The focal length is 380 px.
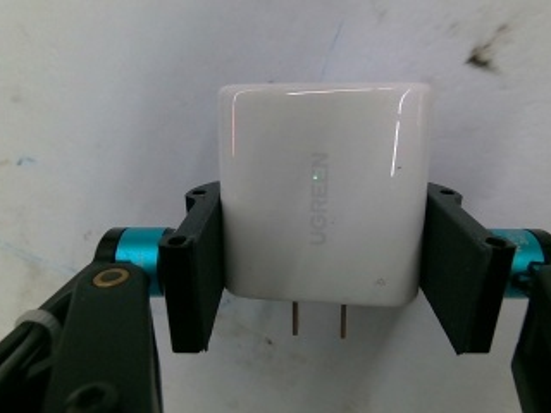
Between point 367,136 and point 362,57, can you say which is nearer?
point 367,136

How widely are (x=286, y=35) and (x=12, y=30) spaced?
96 millimetres

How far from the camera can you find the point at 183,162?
5.02 inches

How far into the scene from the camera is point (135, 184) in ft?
0.434

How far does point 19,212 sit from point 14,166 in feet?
0.057

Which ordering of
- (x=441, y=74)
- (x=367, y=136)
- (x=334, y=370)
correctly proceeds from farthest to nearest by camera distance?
1. (x=334, y=370)
2. (x=441, y=74)
3. (x=367, y=136)

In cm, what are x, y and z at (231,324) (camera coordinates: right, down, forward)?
(-1.6, 4.3, 13.5)

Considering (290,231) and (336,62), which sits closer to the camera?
(290,231)

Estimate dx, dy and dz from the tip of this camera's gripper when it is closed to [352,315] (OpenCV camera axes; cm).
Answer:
(1.3, 3.0, 1.3)

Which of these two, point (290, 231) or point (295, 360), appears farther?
point (295, 360)

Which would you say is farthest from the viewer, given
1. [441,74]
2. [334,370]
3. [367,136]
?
[334,370]

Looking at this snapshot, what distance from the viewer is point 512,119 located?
10.7cm

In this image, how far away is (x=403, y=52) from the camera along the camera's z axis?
0.109m

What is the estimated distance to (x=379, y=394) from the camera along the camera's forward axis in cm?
13.0

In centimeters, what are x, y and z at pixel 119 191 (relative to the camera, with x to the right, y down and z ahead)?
(-5.5, -0.5, 13.4)

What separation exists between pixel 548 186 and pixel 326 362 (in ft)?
0.298

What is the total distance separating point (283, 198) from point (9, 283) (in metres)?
0.132

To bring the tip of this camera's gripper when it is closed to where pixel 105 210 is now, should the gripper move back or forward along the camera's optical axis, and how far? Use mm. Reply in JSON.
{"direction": "forward", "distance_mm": 23}

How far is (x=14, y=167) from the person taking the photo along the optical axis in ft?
0.458

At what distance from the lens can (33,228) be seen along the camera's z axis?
0.469ft

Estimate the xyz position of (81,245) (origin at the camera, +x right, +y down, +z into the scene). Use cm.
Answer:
(-7.2, 1.4, 14.0)

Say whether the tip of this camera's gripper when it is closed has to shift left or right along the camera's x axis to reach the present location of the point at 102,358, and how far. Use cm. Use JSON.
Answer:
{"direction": "left", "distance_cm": 3.6}

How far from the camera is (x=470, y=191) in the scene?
112 millimetres

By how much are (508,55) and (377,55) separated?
0.037 meters

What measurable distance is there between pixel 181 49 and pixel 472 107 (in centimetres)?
9.2

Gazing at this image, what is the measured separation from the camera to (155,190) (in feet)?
0.430

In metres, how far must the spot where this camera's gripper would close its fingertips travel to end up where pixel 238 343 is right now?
0.055
